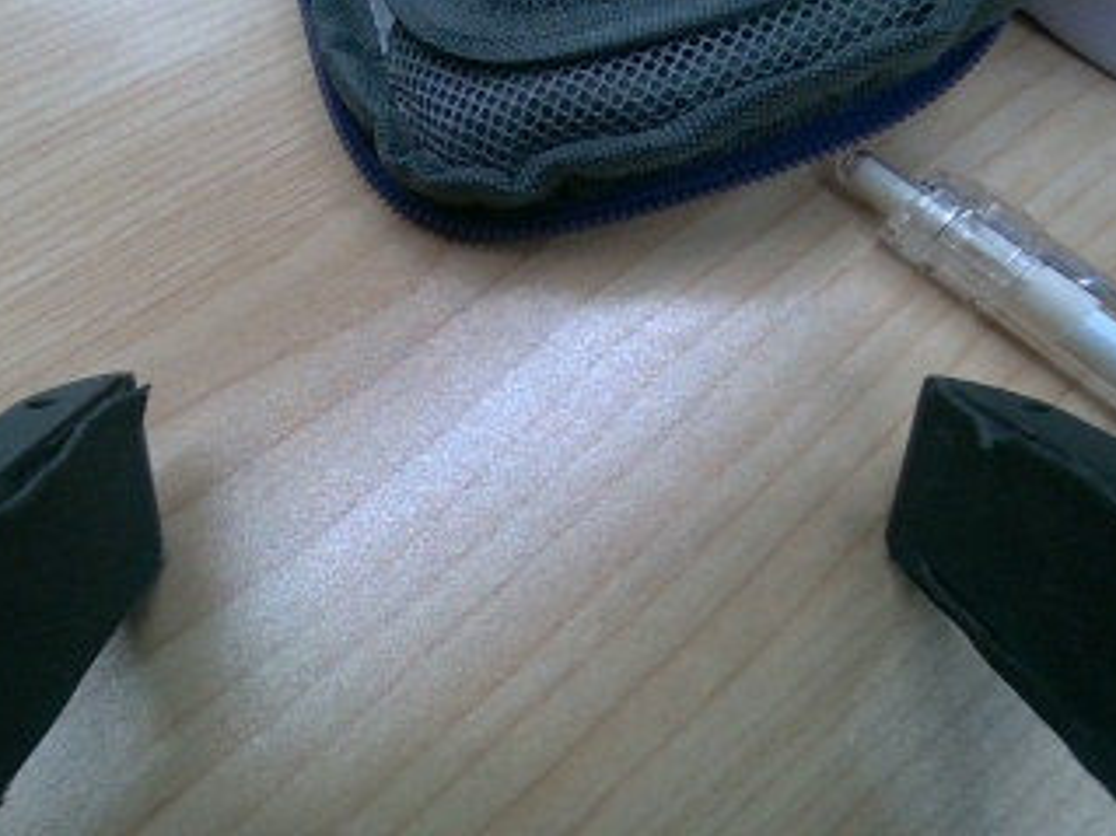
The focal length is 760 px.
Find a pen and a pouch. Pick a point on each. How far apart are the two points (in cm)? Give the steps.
Pen: at (956, 232), depth ≈ 10.6 cm
Pouch: at (544, 113), depth ≈ 10.5 cm
Offset in the image plane ≈ 6.1 cm
Depth offset = 10.6 − 10.5 = 0.1 cm
Total distance = √(offset in the image plane² + depth offset²) = √(6.1² + 0.1²) = 6.1 cm
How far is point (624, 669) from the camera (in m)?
0.090
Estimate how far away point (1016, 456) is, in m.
0.069
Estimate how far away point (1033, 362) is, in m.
0.107
